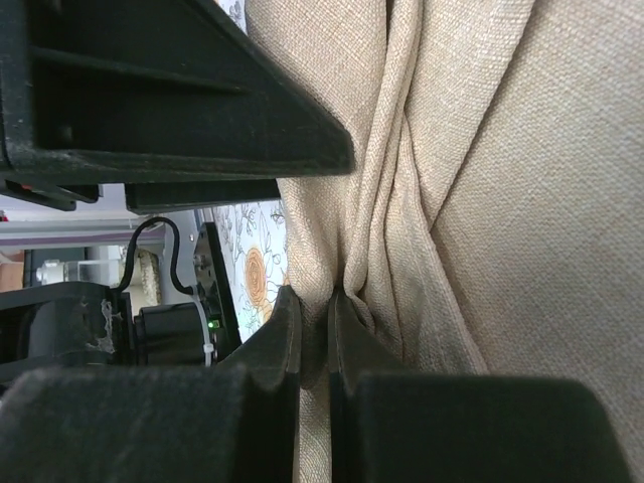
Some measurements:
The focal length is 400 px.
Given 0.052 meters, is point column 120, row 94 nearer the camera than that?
no
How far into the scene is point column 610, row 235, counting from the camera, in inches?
Roughly 3.0 inches.
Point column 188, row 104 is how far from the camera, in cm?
The camera is 10.3 centimeters from point column 188, row 104.
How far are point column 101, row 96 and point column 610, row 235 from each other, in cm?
That's roughly 11.8 centimeters.
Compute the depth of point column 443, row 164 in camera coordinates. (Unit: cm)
I'd estimate 10.6 centimeters.
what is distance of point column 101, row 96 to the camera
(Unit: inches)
Roughly 3.8 inches from the viewpoint.
